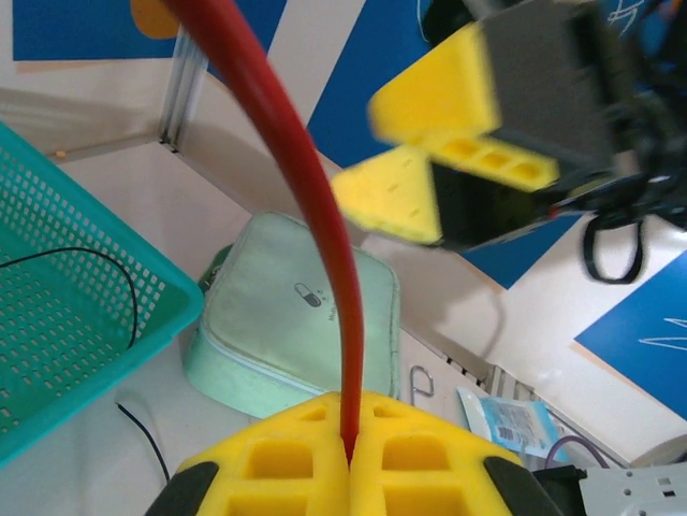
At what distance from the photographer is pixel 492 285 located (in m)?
0.669

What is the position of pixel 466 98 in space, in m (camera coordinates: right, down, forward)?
(0.035, -0.045, 0.120)

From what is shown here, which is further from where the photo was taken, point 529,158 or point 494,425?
point 494,425

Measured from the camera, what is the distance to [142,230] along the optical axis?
570 millimetres

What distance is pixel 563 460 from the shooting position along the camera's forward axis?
614 millimetres

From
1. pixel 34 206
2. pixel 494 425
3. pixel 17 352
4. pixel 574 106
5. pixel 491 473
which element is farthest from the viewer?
pixel 494 425

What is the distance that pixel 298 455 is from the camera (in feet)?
0.240

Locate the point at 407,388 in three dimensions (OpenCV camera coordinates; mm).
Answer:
(88, 183, 589)

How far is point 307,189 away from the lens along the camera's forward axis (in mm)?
44

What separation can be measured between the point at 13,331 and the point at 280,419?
445 millimetres

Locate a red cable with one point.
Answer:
(311, 204)

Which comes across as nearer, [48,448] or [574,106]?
[574,106]

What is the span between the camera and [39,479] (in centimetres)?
33.5

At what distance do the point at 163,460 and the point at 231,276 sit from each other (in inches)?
7.41

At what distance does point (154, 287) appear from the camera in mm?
417

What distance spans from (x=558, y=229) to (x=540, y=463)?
0.339 meters

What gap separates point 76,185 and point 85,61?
250mm

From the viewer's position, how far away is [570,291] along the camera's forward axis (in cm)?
62.2
